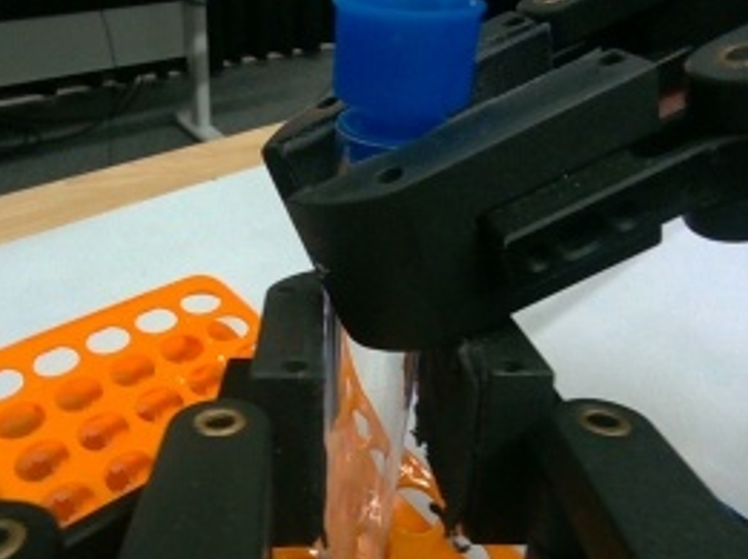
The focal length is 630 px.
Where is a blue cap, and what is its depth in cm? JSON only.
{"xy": [405, 27], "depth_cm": 6.0}
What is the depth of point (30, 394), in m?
0.237
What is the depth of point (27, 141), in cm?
189.2
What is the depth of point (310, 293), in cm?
9.7
